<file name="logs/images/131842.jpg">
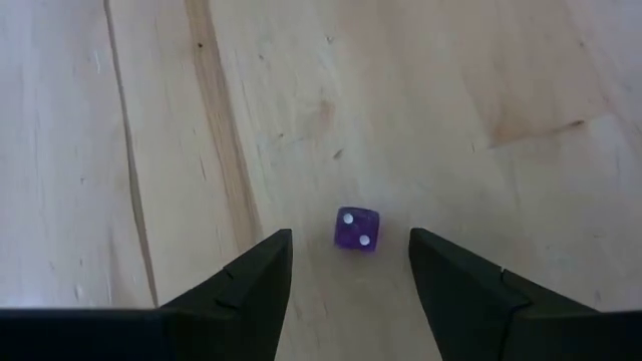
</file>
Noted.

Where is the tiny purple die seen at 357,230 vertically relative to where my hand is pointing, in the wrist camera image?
Up by 0.3 in.
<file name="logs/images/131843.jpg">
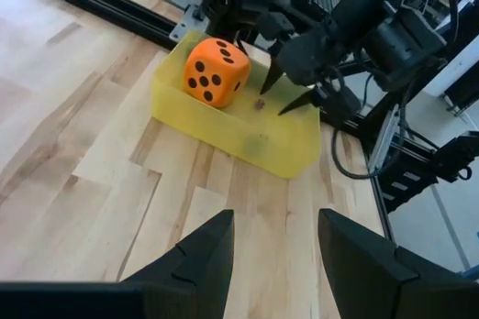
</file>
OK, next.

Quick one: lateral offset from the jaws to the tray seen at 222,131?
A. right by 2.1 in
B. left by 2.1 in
B
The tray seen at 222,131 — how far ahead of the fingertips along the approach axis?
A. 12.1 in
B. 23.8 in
A
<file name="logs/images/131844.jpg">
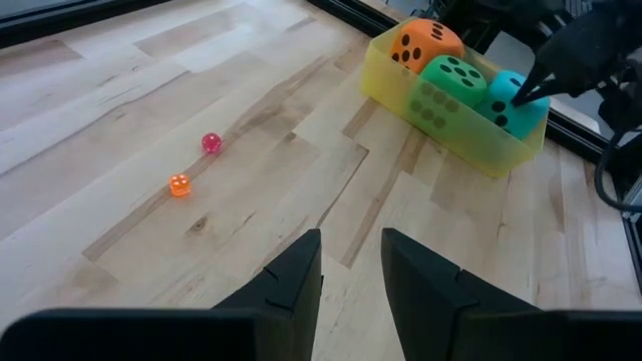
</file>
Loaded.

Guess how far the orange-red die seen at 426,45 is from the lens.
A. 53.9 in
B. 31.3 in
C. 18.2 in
C
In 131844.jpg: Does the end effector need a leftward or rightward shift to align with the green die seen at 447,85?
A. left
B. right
B
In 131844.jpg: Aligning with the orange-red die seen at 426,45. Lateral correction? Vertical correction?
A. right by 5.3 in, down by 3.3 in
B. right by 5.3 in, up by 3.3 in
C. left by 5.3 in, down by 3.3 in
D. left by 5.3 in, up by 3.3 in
B
